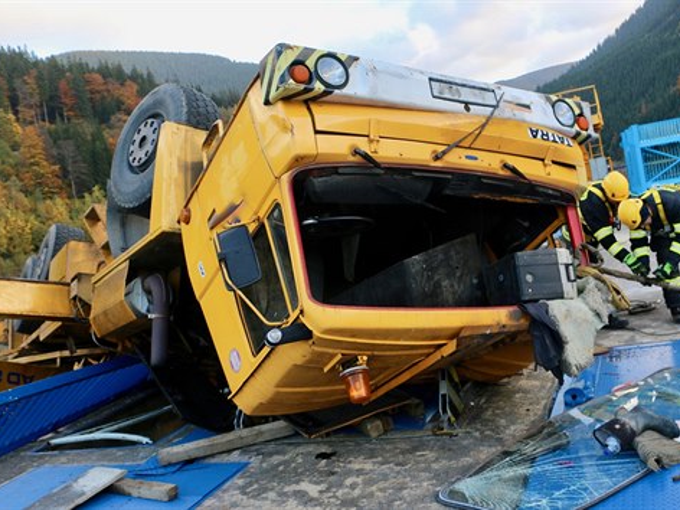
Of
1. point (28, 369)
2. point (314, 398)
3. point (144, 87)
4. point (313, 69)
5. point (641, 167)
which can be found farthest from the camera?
point (144, 87)

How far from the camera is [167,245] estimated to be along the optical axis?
3.60m

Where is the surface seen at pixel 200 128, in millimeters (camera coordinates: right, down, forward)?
(-935, -848, 3925)

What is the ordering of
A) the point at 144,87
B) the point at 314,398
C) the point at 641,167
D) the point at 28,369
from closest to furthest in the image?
1. the point at 314,398
2. the point at 28,369
3. the point at 641,167
4. the point at 144,87

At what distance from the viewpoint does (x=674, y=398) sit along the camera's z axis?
10.0ft

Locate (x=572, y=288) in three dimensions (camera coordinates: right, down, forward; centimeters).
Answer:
(113, 16, 288)

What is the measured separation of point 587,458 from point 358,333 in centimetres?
117

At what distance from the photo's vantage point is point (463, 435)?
10.6 ft

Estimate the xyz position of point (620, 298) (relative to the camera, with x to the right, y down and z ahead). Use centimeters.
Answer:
(211, 33, 449)

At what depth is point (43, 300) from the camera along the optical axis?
178 inches

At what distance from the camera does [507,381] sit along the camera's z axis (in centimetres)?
407

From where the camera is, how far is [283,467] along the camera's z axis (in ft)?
10.5

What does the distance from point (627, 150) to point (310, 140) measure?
653 inches

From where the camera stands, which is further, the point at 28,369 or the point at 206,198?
the point at 28,369

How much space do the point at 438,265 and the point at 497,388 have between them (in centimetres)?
128

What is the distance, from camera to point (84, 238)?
6.13 m

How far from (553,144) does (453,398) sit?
59.8 inches

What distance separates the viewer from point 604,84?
55.3 m

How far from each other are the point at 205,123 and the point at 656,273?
388cm

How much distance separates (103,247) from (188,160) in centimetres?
155

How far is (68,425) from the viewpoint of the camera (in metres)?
4.91

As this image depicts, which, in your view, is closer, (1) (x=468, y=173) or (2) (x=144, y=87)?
(1) (x=468, y=173)
